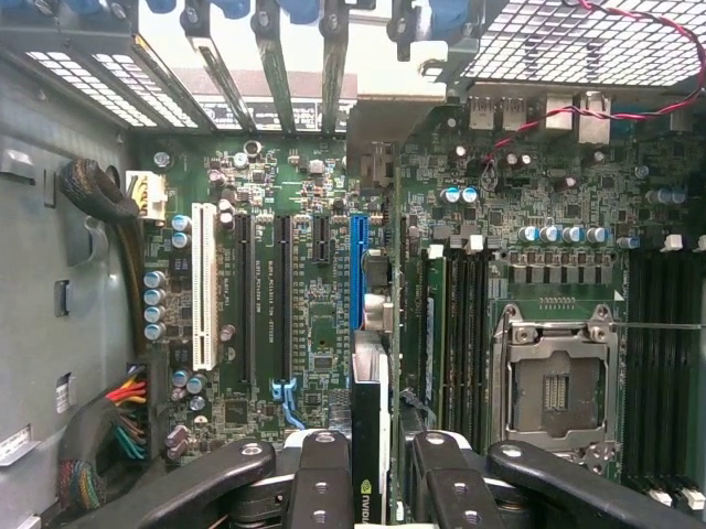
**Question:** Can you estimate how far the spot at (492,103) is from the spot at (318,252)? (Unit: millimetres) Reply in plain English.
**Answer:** Measured point to point, the spot at (318,252) and the spot at (492,103) are 121 mm apart.

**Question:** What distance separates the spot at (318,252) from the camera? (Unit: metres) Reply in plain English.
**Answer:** In camera coordinates, the spot at (318,252) has a depth of 0.233 m.

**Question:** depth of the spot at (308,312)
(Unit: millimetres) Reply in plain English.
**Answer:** From the lens, the spot at (308,312) is about 239 mm away.

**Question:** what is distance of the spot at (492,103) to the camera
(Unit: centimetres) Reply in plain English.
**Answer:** The camera sees the spot at (492,103) at a depth of 22.7 cm.

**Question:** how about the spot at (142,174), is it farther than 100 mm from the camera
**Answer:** yes

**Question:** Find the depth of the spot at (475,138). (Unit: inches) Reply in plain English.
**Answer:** The camera sees the spot at (475,138) at a depth of 9.4 in.

